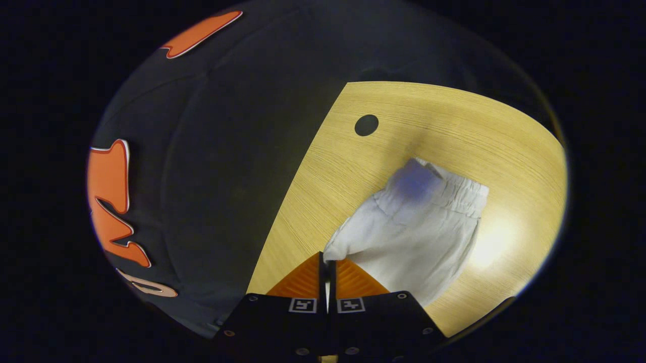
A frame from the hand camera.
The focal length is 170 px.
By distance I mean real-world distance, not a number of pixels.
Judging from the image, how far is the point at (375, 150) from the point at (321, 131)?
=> around 0.183 m
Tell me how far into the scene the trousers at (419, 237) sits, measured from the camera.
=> around 0.175 m
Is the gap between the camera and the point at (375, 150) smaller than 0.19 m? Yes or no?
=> no
